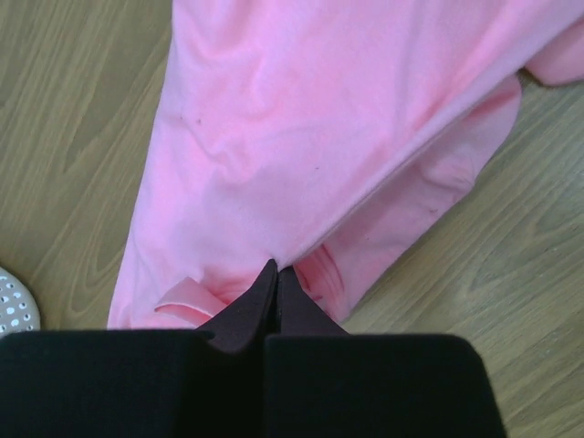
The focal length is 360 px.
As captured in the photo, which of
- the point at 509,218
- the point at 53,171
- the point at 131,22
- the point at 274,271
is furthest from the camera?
the point at 53,171

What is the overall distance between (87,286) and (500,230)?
12.95 inches

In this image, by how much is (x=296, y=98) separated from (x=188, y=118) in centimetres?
6.4

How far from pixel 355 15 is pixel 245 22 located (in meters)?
0.059

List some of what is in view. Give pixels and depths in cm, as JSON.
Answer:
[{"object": "basket", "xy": [11, 306], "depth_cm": 31.5}, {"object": "t-shirt", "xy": [302, 137], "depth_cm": 17.5}]

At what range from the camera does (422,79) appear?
0.159 m

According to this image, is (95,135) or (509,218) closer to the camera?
(509,218)

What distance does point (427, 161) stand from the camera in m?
0.173

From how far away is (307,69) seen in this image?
0.178 metres

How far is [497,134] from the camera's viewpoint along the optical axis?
0.177m

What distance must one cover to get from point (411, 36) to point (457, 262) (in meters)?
0.123

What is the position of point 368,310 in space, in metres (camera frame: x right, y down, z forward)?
(0.047, 0.056, 0.229)

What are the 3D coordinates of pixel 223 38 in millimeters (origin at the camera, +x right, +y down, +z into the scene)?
(-39, -100, 191)

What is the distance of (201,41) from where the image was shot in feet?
0.636

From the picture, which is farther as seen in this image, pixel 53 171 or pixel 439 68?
pixel 53 171

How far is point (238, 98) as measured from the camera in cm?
19.1

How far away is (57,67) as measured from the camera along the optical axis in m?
0.286

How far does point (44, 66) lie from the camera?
11.46 inches
